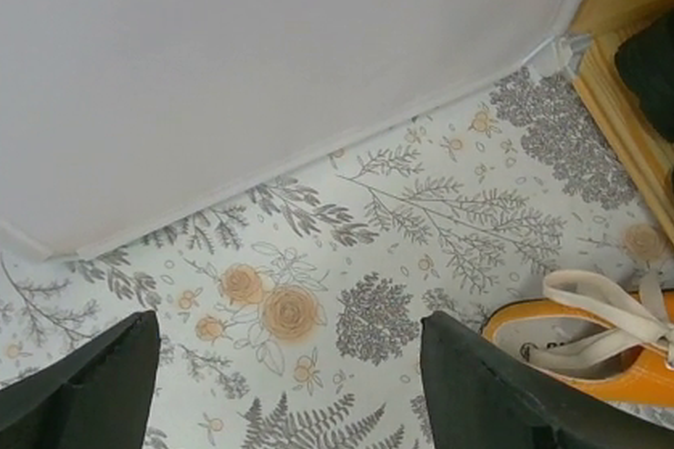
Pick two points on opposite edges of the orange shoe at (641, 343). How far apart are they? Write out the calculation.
Real size: about 7.5 cm
Edges: (639, 403), (645, 279)
Apparent size = sqrt((645 - 639)^2 + (403 - 279)^2) = 124 px
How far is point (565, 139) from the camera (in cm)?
46.1
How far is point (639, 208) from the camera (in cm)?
43.9
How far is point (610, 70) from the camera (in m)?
0.45
